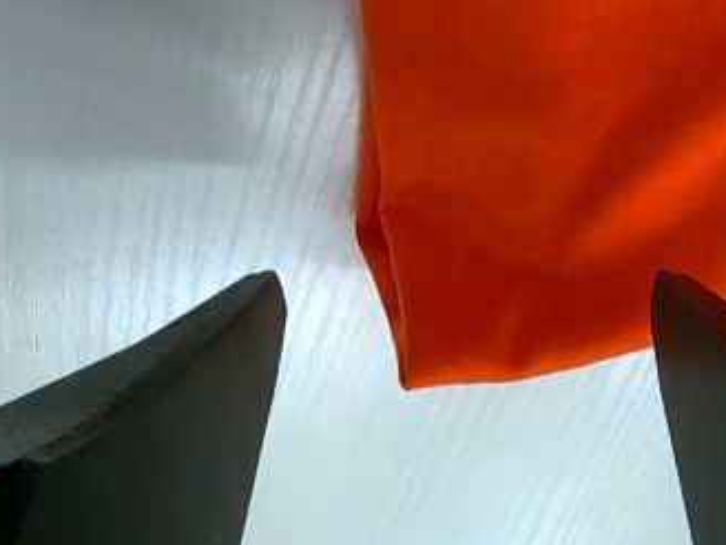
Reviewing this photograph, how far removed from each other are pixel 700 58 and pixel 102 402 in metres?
0.12

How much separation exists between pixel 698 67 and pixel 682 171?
0.02m

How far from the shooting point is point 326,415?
0.22m

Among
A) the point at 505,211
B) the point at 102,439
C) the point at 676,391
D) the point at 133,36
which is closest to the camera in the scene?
the point at 102,439

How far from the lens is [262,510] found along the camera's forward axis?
0.24m

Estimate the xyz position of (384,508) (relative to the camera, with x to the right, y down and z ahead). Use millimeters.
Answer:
(5, 65, 252)

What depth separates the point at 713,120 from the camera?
164 millimetres

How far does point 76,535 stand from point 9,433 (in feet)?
0.04

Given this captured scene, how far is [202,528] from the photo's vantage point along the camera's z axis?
4.63 inches

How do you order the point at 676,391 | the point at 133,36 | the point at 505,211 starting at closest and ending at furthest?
the point at 676,391 → the point at 133,36 → the point at 505,211

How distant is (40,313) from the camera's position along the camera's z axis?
189mm

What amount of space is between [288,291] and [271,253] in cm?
1.1

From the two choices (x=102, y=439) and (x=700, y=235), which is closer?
(x=102, y=439)

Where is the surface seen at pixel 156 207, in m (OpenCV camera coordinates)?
(-0.041, -0.013, 0.178)

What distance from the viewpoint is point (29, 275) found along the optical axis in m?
0.18

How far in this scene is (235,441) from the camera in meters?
0.13

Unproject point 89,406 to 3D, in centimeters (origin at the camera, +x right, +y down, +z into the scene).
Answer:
(-2.8, 1.4, 9.7)

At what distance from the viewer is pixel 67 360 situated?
19.8 cm

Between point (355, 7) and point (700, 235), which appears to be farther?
point (700, 235)

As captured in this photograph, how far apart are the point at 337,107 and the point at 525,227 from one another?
4.5 cm

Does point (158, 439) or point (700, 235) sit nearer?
point (158, 439)

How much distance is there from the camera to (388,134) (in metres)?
0.17

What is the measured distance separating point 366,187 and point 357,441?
0.08 metres
